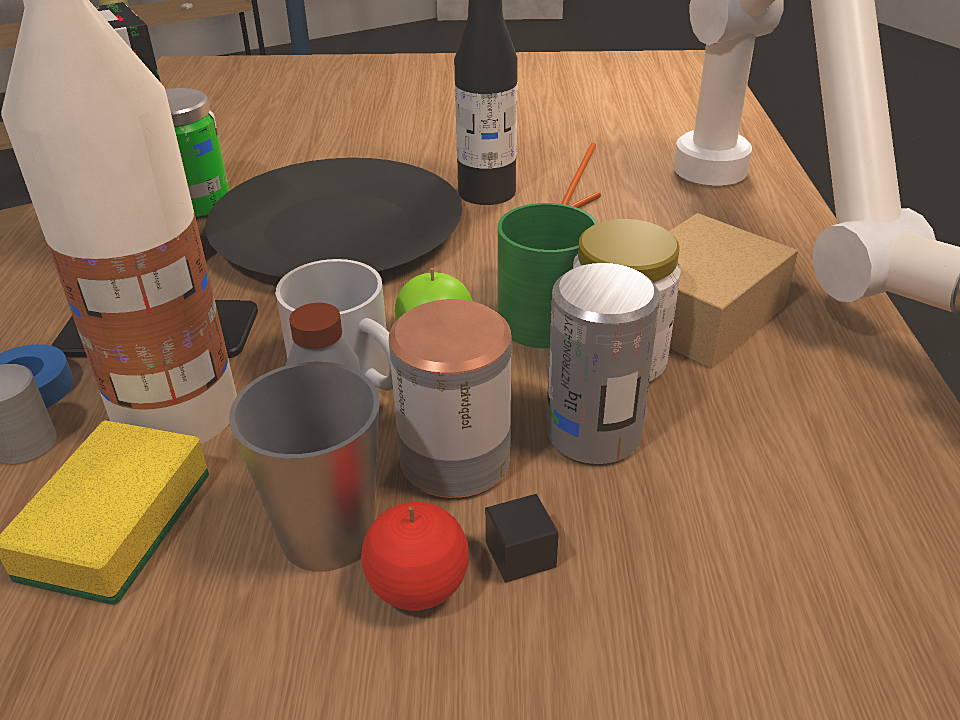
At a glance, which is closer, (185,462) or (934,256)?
(185,462)

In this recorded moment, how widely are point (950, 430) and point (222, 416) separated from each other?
51.0cm

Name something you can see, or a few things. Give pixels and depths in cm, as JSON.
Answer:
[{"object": "cup", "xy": [319, 484], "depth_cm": 46.6}, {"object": "box", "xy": [725, 287], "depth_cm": 66.1}]

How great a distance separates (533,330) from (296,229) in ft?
0.950

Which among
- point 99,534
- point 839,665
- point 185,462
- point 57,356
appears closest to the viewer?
point 839,665

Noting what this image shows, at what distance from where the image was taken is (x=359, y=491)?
49.1 cm

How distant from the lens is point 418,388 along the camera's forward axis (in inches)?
20.25

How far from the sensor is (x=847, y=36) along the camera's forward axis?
671 mm

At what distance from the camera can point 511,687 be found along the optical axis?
0.460 m

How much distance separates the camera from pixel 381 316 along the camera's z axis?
63.1 cm

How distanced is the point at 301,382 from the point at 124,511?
0.421ft

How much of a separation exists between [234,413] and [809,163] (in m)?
2.385

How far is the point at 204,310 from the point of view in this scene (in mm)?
573

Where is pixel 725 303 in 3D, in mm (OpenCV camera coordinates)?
(180, -41, 643)

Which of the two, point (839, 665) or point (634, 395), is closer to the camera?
point (839, 665)

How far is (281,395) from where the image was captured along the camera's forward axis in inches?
20.26

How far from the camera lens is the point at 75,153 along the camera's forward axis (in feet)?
1.549

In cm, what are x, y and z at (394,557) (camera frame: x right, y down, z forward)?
(-4.5, 10.5, 46.8)
